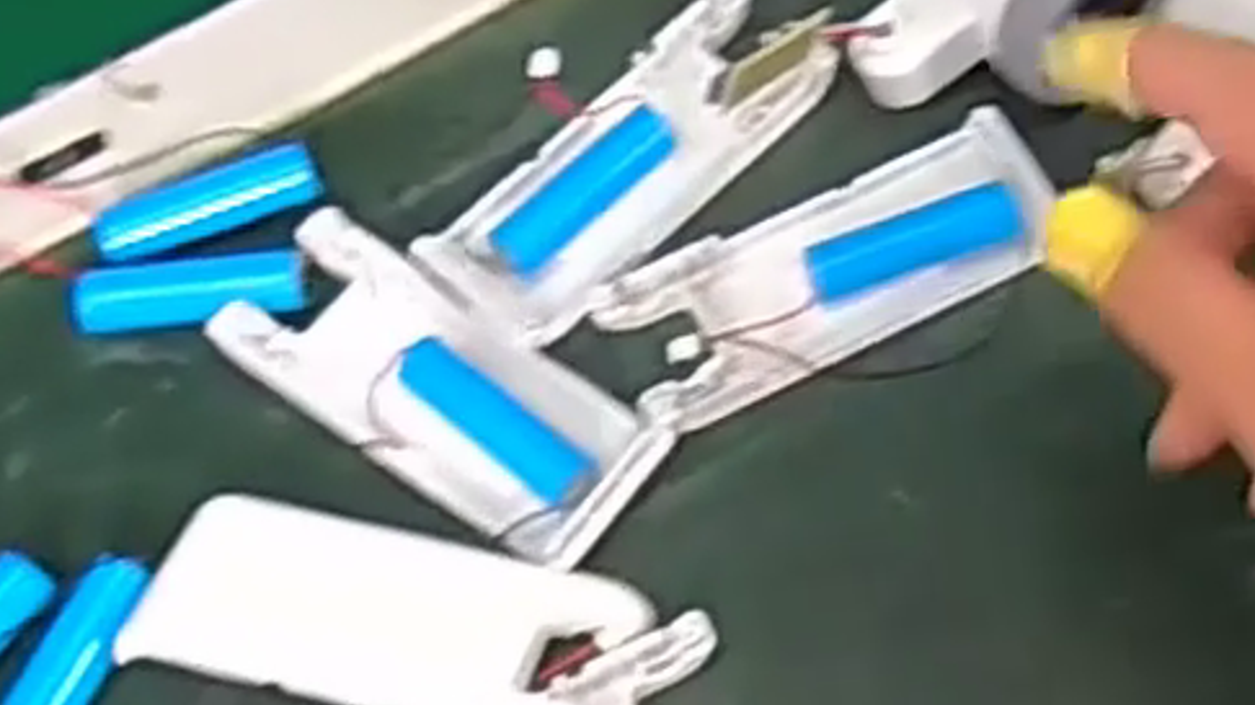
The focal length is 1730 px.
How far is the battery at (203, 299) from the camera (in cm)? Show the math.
Edge pixels: (69, 307), (306, 279)
Physical size ≈ 5.6 cm
Size in pixels = √((306 − 69)² + (307 − 279)²) = 239 px
Distance from the camera = focal length × physical size / size in pixels = 1730 × 5.6 / 239 = 40.5 cm
